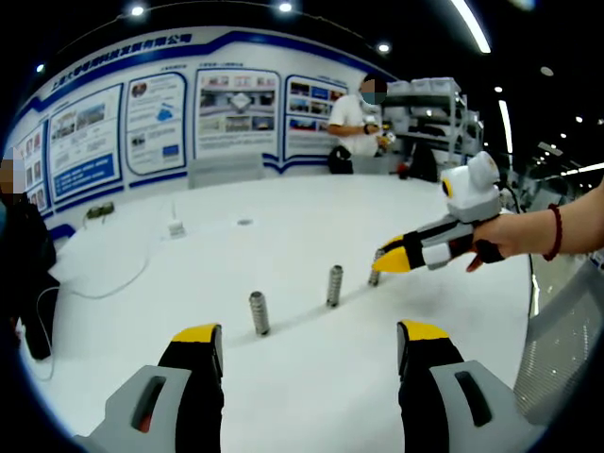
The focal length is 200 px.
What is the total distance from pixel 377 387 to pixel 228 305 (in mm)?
199

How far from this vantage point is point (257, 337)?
191mm

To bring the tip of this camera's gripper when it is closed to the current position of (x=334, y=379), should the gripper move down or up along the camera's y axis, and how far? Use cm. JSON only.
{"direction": "down", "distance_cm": 7.9}

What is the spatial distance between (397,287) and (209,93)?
2.257 m

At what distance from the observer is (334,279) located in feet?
0.727

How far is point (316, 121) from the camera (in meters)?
2.281

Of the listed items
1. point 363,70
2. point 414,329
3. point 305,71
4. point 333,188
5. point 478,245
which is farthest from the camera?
point 363,70

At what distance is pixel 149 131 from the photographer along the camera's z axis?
135.9cm

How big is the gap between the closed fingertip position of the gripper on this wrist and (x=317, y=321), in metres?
0.112

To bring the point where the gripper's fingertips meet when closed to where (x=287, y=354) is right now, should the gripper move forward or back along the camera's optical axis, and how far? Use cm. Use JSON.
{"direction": "forward", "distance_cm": 5.8}

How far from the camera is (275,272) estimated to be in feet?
1.002

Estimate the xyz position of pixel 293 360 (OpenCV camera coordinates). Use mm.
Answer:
(-13, 128, 166)

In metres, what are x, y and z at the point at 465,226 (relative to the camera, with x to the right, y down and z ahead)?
(0.176, -0.004, 0.169)

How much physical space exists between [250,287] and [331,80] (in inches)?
111.40

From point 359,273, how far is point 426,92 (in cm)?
247.3

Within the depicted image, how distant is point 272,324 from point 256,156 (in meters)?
1.025

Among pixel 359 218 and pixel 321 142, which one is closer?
pixel 359 218

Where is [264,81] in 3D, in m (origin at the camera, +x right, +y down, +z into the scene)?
(-0.461, -1.675, 1.752)

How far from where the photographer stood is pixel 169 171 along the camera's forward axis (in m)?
1.655

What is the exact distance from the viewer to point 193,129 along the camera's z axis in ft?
5.310

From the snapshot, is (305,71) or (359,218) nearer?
(359,218)

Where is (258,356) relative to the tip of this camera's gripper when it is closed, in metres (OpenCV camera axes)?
(-0.051, 0.067, 0.053)

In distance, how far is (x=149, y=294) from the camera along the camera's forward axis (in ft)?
0.731

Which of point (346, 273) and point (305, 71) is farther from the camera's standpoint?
point (305, 71)

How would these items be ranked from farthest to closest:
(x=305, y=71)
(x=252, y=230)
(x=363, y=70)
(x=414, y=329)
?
(x=363, y=70) → (x=305, y=71) → (x=252, y=230) → (x=414, y=329)

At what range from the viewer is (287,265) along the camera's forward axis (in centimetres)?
32.3

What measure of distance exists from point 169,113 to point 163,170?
1.967 ft
